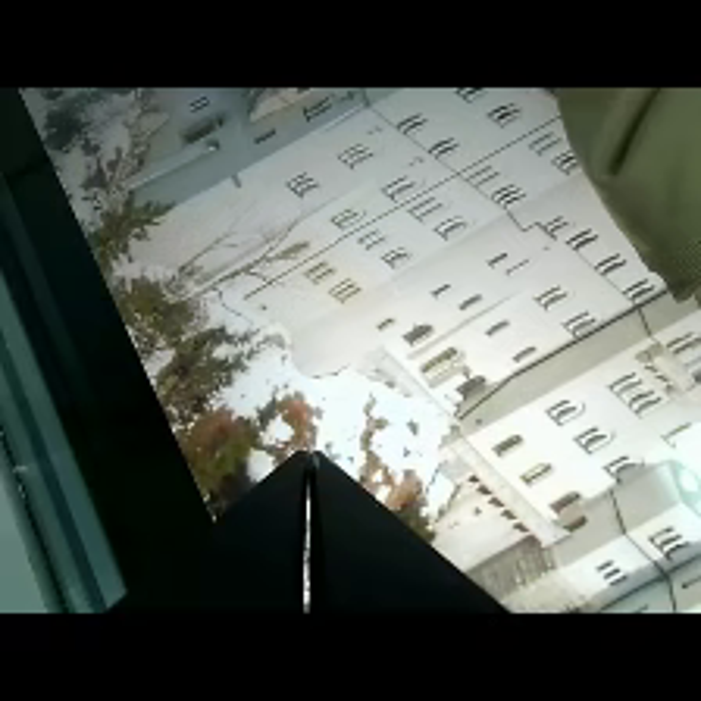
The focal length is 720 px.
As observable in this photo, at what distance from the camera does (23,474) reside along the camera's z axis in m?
0.462

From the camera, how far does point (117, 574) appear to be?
42.9 centimetres

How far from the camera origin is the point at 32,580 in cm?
43.9

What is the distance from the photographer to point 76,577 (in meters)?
0.434

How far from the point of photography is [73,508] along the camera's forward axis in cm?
44.7

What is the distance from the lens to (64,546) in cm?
44.2

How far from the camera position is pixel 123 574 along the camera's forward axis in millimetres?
428
